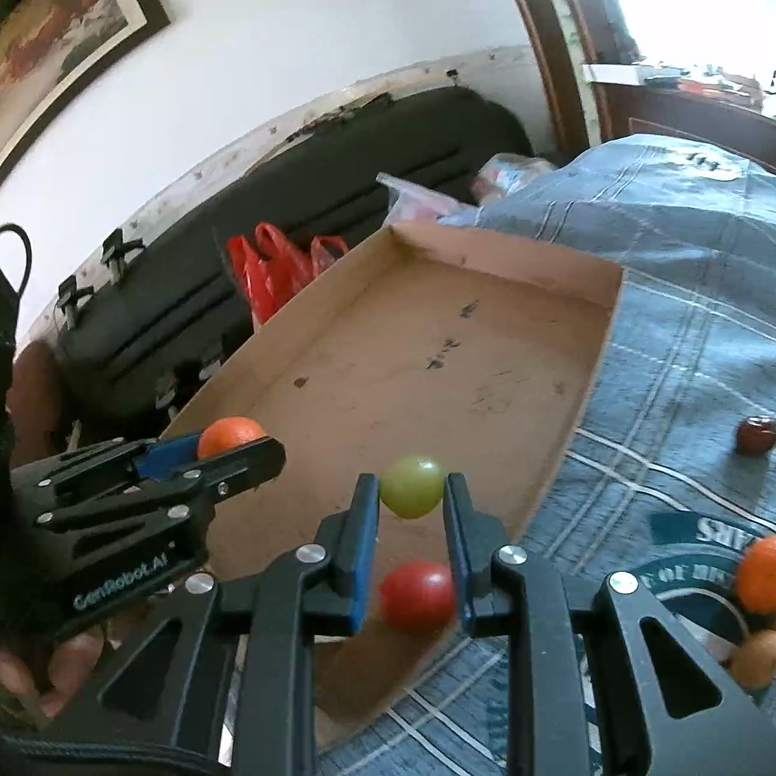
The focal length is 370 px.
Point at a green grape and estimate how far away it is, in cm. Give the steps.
Location: (410, 486)
Edges: (389, 509), (436, 462)
Apparent size = √((436 - 389)² + (509 - 462)²) = 66 px
True size ≈ 2.2 cm
Distance from the camera = focal length · true size / apparent size = 370 · 2.2 / 66 = 12.3 cm
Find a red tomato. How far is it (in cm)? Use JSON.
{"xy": [417, 596], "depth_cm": 12.4}
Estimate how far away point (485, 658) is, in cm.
12.5
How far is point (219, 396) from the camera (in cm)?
23.2
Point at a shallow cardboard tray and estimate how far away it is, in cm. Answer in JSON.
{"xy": [453, 346], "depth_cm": 23.7}
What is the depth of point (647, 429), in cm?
16.4
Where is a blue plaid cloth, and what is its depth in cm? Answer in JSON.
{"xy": [692, 365], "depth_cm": 17.4}
